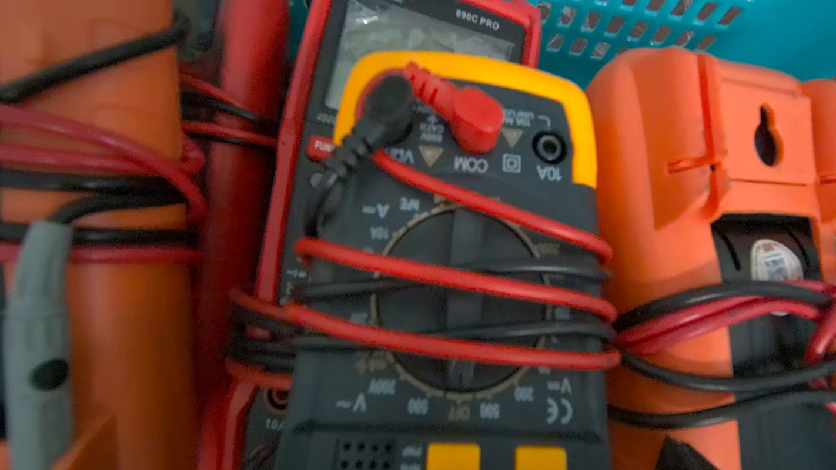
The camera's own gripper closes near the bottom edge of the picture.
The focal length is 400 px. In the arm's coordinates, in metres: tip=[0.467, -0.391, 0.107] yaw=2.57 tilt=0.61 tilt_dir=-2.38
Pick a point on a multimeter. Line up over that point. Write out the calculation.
Multimeter: pixel (447, 314)
Going straight down, the gripper lands at: (473, 460)
Error right in the image: about -0.009 m
Error up in the image: about 0.034 m
Image right, in the arm's axes = (cos(yaw), sin(yaw)) = (cos(2.57), sin(2.57)) = (-0.841, 0.541)
Image up, in the arm's axes = (-sin(yaw), cos(yaw)) = (-0.541, -0.841)
Move = error right * image right + error up * image up = -0.009 * (-0.841, 0.541) + 0.034 * (-0.541, -0.841) = (-0.011, -0.033) m
Goal = tip + move = (0.467, -0.391) + (-0.011, -0.033) = (0.456, -0.424) m
Length of the move = sqrt((-0.011)^2 + (-0.033)^2) = 0.035 m
Lined up before moving (within 0.02 m)? 0.035 >= 0.02, so no
